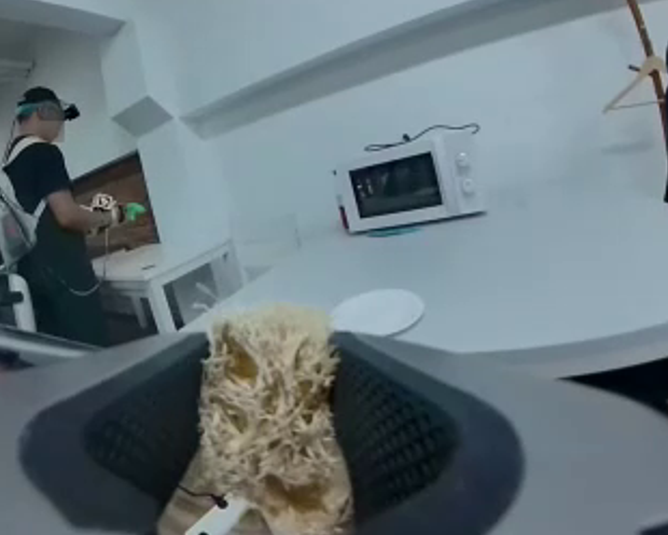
### The plate @ column 380, row 313 is how far from the camera? Use inches.
21.5 in.

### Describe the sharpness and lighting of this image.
Slightly soft and grainy, with cool, even lighting.

### What is the distance between the camera and point column 78, row 42? Use inches.
65.8 in.

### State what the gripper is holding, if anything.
A tan, fibrous loofah-like scrubber.

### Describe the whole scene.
A dark gripper in the foreground holds a tan, fibrous scrubber with a white tag over a white table. A white plate and a white microwave with a black cable on top sit on the table against pale walls. On the left, a person in dark clothing and a black cap stands near a smaller white table, and a hanger hangs from a wooden stand at the upper right.

